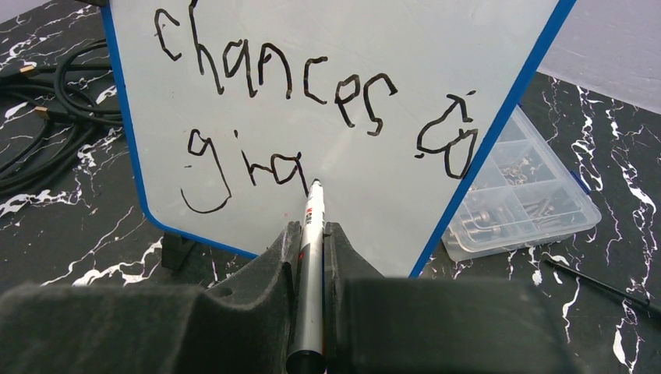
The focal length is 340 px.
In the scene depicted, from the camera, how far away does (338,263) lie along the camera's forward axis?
9.4 centimetres

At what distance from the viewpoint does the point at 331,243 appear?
0.11m

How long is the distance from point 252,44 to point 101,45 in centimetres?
33.8

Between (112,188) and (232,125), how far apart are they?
0.615ft

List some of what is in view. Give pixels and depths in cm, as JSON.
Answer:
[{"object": "whiteboard", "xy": [375, 180], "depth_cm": 19.7}, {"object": "marker", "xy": [313, 209], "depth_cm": 16.2}]

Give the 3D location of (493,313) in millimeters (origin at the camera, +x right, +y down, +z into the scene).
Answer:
(16, 12, 32)

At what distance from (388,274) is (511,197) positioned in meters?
0.14

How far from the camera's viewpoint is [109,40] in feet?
0.58

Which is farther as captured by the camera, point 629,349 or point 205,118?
point 629,349

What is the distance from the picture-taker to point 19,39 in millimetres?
414

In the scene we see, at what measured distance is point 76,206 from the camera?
0.29 metres

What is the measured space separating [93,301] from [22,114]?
43.9 centimetres

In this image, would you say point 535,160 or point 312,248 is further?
point 535,160

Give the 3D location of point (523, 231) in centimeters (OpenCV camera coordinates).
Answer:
(15.9, 3.5, 27.8)

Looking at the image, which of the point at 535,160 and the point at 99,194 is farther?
the point at 535,160

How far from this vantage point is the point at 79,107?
33.8cm

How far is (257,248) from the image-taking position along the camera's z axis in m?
0.25

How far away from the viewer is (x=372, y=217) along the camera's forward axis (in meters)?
0.21
